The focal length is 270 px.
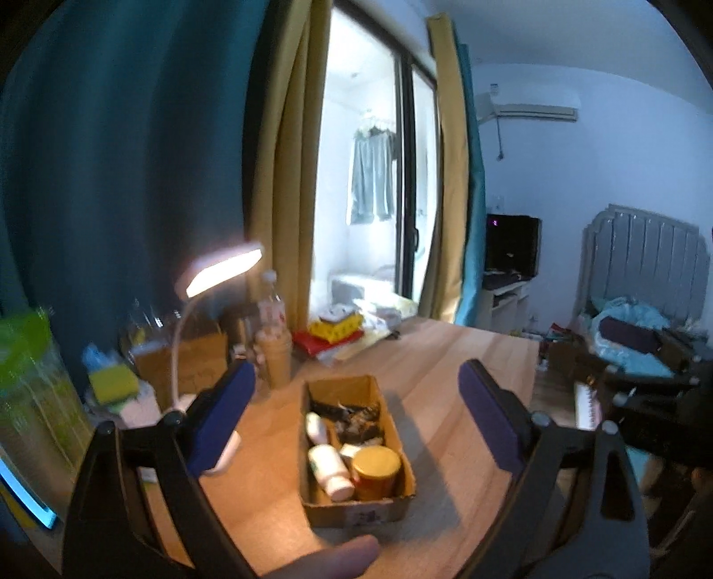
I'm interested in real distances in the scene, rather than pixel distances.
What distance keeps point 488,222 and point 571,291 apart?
94.2 cm

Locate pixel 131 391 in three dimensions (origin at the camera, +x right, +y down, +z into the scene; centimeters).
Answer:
(-27.1, 12.6, 23.3)

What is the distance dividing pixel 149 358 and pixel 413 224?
1.285 m

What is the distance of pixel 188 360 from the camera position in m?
0.357

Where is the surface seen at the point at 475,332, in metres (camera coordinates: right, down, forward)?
(0.375, 0.137, 0.778)

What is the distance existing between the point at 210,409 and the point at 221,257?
0.615 feet

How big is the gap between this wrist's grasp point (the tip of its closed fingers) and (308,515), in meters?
0.227

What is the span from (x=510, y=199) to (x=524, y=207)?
0.138 metres

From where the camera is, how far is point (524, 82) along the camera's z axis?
1.489 metres

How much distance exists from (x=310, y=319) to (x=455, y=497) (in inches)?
27.10

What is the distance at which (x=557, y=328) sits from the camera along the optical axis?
183.8cm

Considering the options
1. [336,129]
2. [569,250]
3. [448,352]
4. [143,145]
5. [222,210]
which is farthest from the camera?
[569,250]

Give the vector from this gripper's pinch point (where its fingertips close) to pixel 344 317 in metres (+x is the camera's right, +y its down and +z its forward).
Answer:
(-0.025, 0.040, 0.562)

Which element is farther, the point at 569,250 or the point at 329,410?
the point at 569,250

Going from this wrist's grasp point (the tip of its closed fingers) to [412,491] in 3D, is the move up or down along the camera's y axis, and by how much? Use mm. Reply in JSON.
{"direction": "down", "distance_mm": 181}

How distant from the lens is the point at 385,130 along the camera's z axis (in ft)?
4.306

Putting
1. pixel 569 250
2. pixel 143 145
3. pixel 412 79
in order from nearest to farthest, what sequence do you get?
1. pixel 143 145
2. pixel 412 79
3. pixel 569 250

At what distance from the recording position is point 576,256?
1673 mm

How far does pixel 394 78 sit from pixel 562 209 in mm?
1635

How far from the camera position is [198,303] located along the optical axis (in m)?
0.461

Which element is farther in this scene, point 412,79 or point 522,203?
point 522,203

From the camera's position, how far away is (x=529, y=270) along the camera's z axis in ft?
5.556

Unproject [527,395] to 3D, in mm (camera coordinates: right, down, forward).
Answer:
(365, 225, 458)

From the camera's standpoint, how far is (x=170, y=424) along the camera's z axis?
65 mm

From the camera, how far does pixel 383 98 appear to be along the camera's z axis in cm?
121.3

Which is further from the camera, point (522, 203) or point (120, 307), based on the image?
point (522, 203)

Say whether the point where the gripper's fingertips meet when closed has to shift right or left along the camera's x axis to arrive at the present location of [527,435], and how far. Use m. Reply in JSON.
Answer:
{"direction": "right", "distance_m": 0.053}
